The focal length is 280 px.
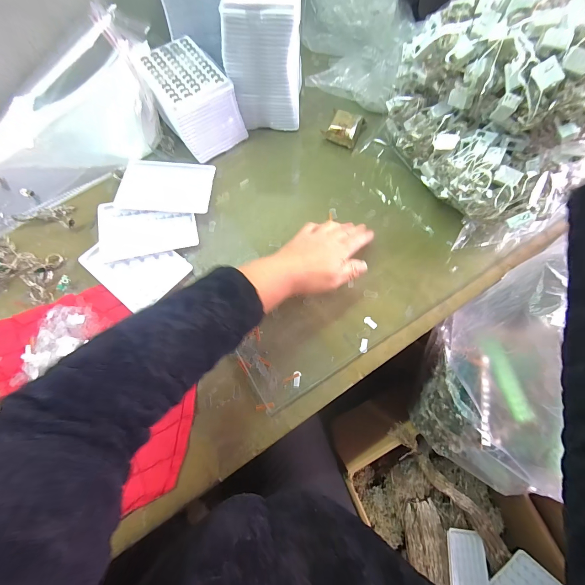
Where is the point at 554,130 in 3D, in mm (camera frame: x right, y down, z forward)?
(286, -177, 307)

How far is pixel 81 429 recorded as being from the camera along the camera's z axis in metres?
0.168

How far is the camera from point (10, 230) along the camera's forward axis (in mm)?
411

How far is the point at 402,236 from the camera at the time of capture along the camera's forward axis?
403 millimetres

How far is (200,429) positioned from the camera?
328 millimetres

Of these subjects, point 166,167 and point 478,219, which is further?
point 166,167

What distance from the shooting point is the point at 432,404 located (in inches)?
17.19

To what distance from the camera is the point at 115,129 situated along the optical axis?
1.653 feet

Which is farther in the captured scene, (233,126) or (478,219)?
(233,126)

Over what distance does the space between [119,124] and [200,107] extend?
0.225 meters

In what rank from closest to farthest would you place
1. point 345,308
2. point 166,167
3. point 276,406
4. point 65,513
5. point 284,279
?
point 65,513
point 284,279
point 276,406
point 345,308
point 166,167

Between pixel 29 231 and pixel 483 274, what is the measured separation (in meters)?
0.646

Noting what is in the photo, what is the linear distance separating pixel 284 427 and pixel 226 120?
1.418ft

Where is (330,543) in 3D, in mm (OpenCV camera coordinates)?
(28, 184, 207)

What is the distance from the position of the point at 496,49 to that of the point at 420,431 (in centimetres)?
51.5

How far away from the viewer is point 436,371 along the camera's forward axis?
0.438m

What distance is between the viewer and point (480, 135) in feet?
1.148

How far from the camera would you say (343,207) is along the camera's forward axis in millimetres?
417

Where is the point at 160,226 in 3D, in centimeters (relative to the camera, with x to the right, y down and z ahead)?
(-18.9, -9.4, 40.3)

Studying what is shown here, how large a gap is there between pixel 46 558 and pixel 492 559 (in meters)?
0.655

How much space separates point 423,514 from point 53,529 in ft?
1.813

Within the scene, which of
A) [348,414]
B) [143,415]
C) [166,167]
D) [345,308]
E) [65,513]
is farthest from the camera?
[348,414]

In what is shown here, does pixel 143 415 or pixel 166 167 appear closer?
pixel 143 415
